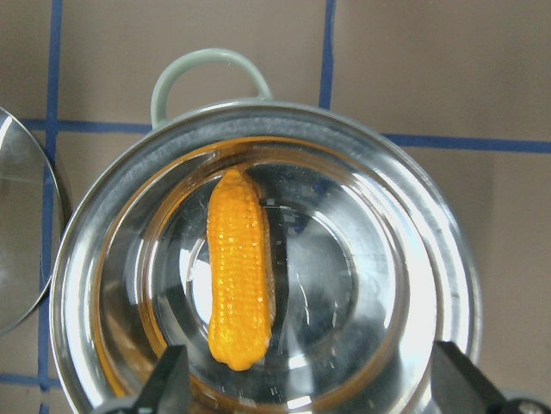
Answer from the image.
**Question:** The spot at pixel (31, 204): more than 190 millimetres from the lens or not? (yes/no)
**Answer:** yes

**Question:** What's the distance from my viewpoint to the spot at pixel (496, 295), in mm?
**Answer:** About 336 millimetres from the camera.

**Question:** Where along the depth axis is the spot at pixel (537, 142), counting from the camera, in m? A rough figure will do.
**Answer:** Estimated at 0.33 metres.

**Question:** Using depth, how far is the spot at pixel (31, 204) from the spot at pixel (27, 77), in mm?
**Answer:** 115 millimetres

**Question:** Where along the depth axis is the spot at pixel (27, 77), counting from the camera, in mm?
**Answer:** Maybe 356 millimetres.

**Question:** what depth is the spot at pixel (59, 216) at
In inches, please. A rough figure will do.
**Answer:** Around 14 inches.

